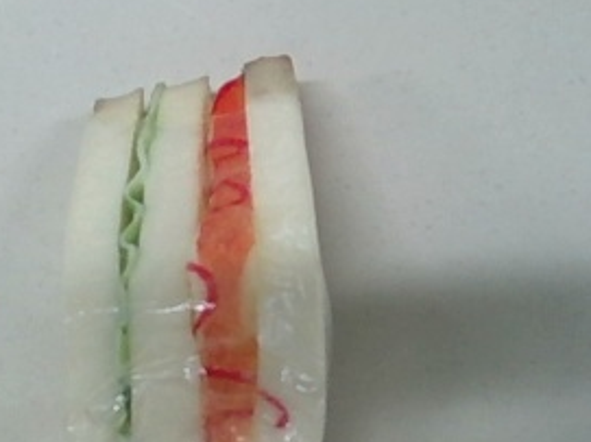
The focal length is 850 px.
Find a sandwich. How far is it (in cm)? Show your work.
Pixel: (199, 388)
Edges: (69, 425), (326, 420)
Apparent span = √((326 - 69)² + (425 - 420)²) = 257 px
Actual span ≈ 4.3 cm
Distance = focal length × actual span / apparent span = 850 × 4.3 / 257 = 14.2 cm
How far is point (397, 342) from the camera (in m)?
0.218
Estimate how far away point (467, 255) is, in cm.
21.4
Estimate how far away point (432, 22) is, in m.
0.205
